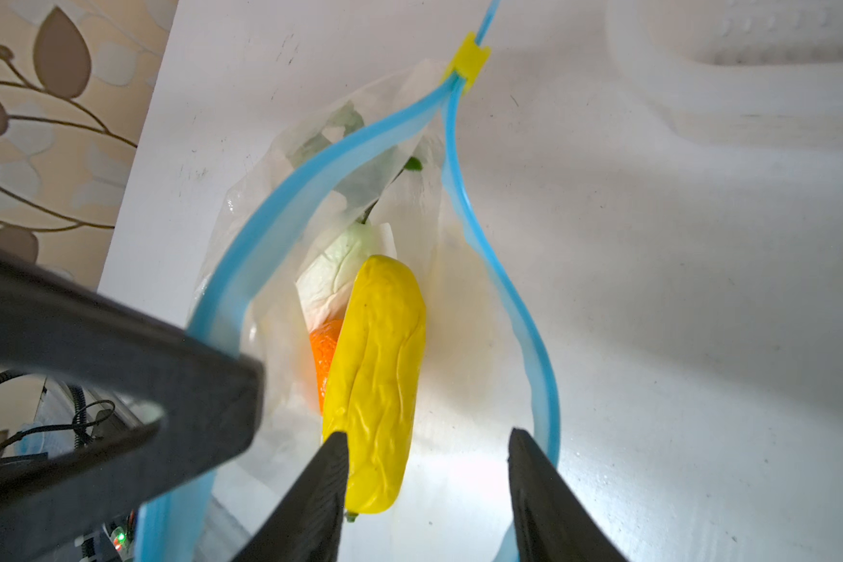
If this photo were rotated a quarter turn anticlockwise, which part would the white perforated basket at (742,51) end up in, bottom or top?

top

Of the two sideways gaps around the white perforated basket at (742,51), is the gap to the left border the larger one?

yes

